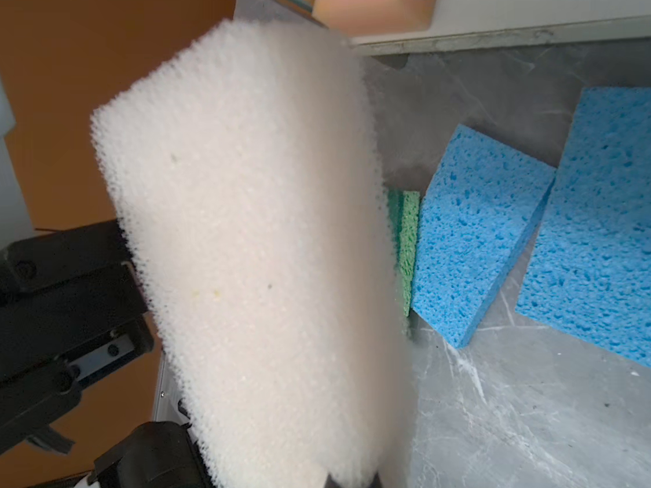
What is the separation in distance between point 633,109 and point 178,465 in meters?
0.416

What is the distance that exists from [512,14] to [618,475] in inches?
8.88

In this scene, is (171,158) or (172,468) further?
(172,468)

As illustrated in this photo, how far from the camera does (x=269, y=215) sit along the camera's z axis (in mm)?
79

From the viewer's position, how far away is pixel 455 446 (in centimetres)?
25.9

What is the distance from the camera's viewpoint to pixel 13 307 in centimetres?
16.7

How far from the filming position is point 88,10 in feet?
1.649

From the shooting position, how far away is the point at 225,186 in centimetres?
8.2

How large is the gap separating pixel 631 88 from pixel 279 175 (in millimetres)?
204

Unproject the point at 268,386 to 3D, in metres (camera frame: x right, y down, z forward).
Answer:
(-0.013, 0.032, 0.094)

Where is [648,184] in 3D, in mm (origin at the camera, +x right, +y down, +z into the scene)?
(154, -27, 177)

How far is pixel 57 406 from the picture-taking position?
0.164 metres

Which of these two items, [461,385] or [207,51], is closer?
[207,51]

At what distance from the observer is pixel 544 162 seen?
0.711ft

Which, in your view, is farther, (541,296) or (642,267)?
(541,296)

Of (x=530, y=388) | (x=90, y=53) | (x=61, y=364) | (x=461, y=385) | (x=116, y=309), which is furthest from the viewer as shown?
(x=90, y=53)

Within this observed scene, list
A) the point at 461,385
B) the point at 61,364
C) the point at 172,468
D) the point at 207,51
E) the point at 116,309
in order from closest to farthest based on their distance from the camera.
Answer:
the point at 207,51 → the point at 61,364 → the point at 116,309 → the point at 461,385 → the point at 172,468

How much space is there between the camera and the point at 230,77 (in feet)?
0.244

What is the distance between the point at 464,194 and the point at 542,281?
72 mm

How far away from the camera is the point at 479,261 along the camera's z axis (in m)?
0.241

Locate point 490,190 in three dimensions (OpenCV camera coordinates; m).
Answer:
(0.104, -0.031, 0.239)

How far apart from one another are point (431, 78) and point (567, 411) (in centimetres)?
23.1

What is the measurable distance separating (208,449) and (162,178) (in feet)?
0.261
